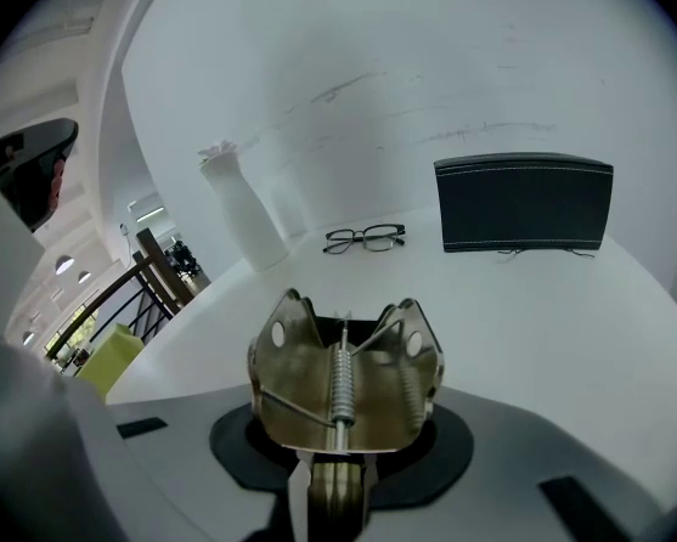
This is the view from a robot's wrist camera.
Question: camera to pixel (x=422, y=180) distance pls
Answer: Depth: 0.324 meters.

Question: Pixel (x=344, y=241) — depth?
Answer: 0.332 meters, roughly.

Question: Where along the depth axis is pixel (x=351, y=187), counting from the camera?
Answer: 0.389 meters, roughly.

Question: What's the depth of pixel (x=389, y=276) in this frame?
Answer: It's roughly 0.199 meters from the lens.

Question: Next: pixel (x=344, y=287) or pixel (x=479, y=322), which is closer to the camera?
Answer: The nearer one is pixel (x=479, y=322).

